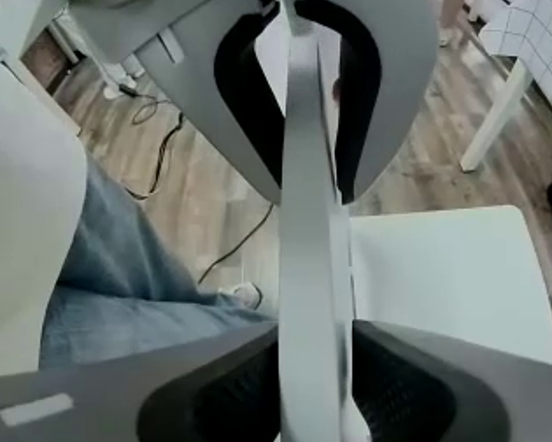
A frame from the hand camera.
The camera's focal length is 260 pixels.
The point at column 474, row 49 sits 1.169 m from the camera.
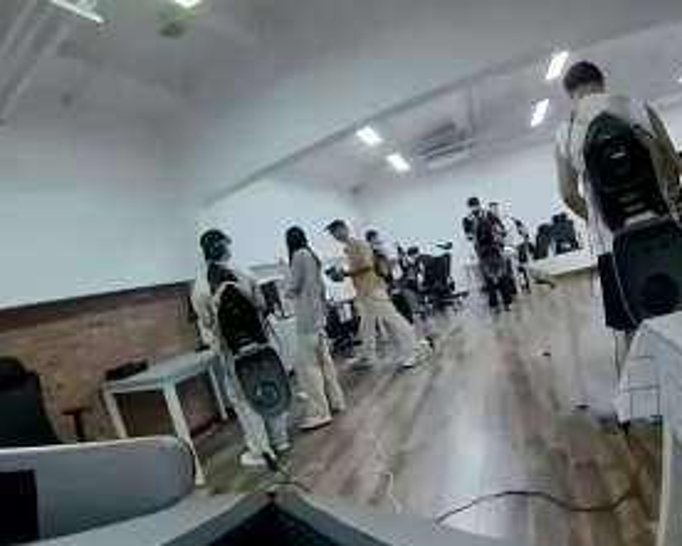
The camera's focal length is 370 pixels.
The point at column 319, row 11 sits 2.756 m from the camera.
